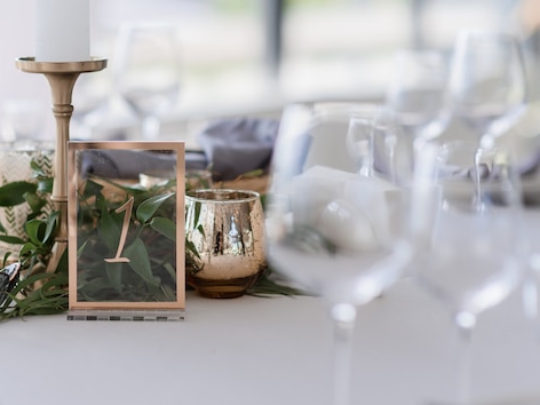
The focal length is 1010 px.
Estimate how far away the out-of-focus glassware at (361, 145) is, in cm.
89.1
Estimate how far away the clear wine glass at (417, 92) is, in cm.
177.5
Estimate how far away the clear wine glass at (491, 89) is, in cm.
161.2
